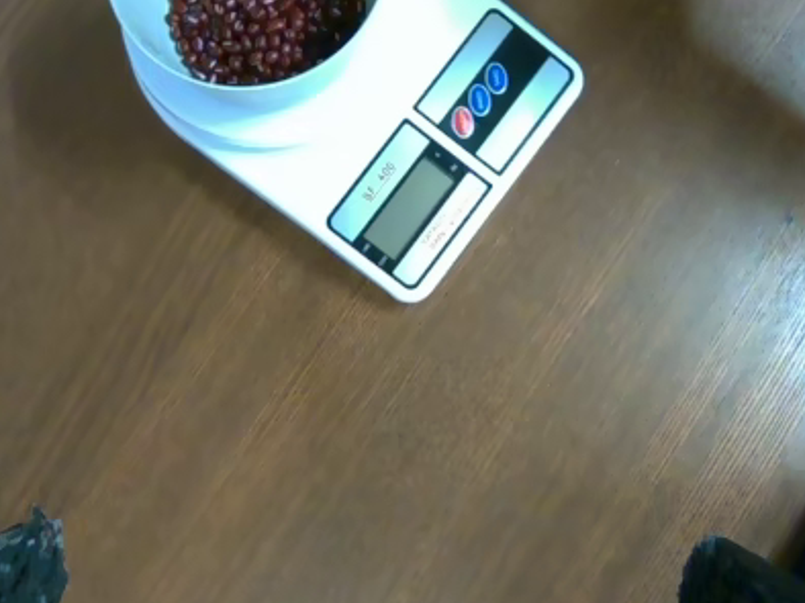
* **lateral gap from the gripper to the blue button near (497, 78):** 2 inches to the right
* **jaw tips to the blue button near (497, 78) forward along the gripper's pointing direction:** 11 inches
